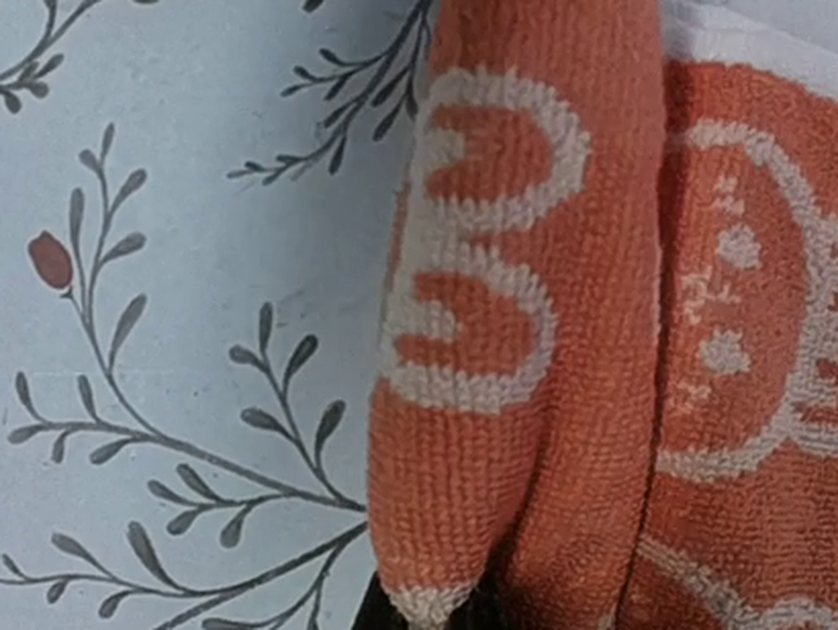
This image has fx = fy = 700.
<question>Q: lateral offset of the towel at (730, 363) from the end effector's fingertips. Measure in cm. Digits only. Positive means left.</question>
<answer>-4.3</answer>
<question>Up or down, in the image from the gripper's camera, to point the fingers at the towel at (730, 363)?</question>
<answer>up</answer>
